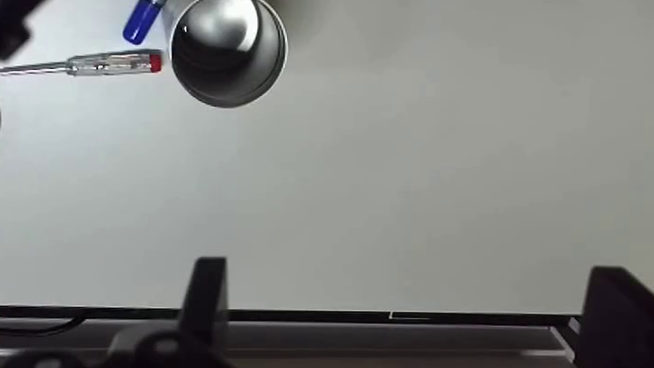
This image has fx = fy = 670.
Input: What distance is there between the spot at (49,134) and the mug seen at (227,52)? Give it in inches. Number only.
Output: 6.6
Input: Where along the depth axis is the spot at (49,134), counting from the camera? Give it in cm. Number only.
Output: 55.6
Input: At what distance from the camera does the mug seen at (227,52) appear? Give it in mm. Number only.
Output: 564
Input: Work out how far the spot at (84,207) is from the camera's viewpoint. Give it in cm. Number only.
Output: 59.2
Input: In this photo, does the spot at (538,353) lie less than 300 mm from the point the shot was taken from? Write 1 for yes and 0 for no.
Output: 0
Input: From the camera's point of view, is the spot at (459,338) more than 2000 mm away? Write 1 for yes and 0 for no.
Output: 0
